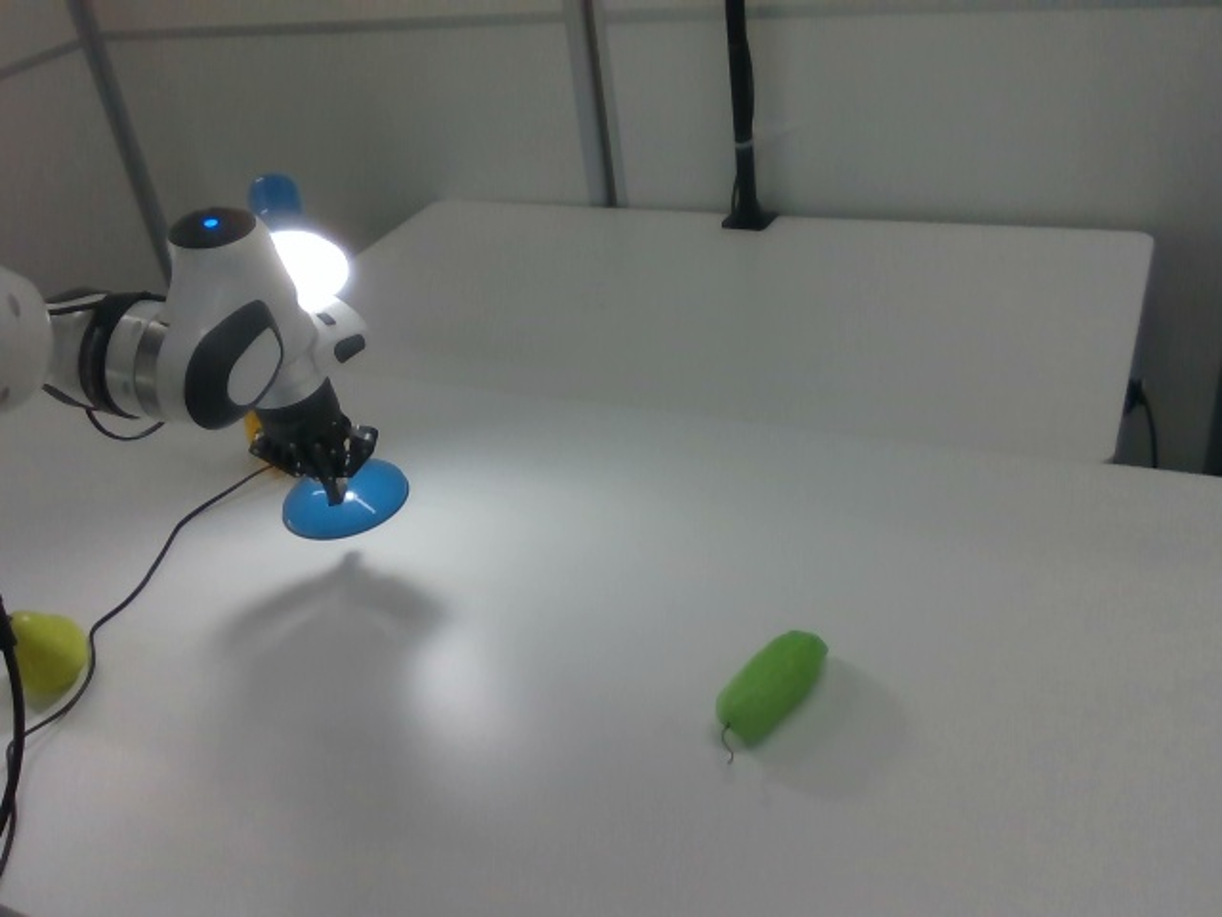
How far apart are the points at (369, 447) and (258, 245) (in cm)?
25.4
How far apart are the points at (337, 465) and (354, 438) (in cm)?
5.4
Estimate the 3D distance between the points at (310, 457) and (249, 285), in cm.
25.5
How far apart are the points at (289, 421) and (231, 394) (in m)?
0.149
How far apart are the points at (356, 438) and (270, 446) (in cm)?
9.2
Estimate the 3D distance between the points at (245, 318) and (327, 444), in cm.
22.4
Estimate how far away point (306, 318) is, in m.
1.028
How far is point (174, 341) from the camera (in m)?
0.897
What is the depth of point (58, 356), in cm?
90.6
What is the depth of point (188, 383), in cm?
89.4
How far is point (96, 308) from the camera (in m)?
0.928
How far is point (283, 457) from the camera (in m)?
1.158
